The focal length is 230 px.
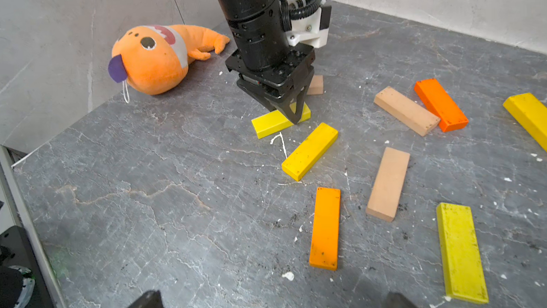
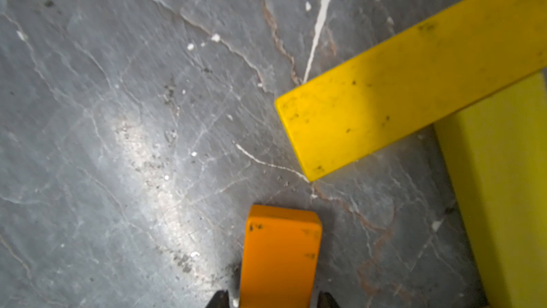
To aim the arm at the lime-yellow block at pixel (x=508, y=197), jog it 0.082 m right and 0.043 m up.
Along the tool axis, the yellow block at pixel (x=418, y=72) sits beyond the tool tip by 0.015 m.
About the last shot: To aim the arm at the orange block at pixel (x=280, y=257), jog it 0.001 m right and 0.025 m up.
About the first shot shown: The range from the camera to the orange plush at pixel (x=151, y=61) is 0.379 m.
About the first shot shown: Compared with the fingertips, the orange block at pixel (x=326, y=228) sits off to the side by 0.055 m right.
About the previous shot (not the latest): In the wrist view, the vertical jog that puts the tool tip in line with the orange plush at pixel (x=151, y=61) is 0.069 m up.
